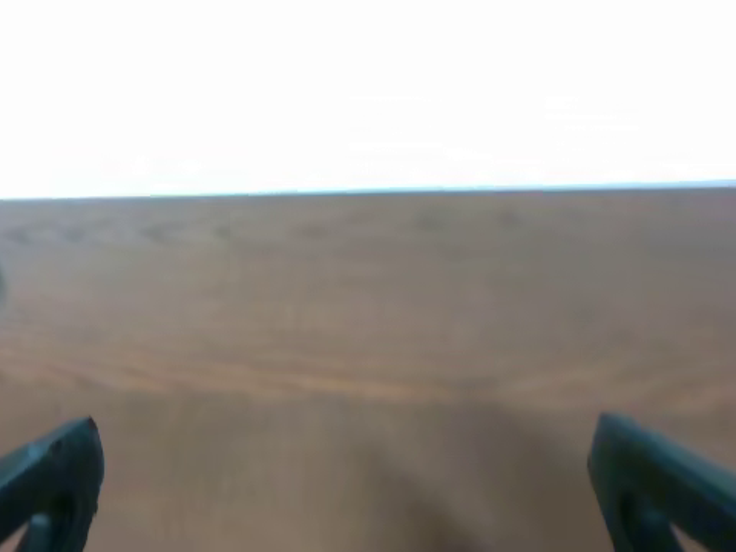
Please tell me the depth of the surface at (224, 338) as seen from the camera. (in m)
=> Its depth is about 0.437 meters.
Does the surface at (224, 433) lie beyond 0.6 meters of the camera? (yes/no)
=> no
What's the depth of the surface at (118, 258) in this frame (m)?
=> Roughly 0.553 meters.
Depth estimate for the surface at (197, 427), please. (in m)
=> The depth is 0.359 meters.
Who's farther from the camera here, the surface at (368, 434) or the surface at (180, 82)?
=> The surface at (180, 82).
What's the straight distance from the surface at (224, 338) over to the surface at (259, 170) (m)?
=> They're about 0.286 meters apart.
